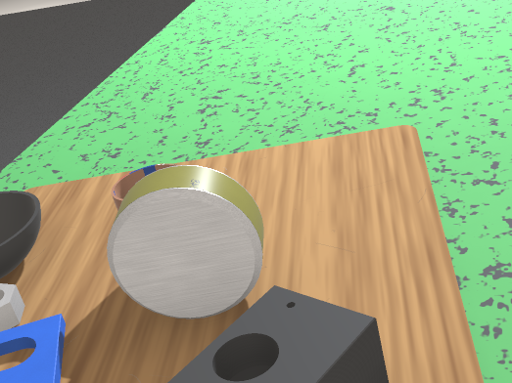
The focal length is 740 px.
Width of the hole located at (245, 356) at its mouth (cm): 3
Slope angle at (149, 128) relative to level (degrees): 0
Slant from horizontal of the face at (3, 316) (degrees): 90
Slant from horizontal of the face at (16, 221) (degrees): 53
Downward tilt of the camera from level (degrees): 28
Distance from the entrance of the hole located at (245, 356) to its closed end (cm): 2
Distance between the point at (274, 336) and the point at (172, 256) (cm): 10
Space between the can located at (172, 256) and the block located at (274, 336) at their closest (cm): 5
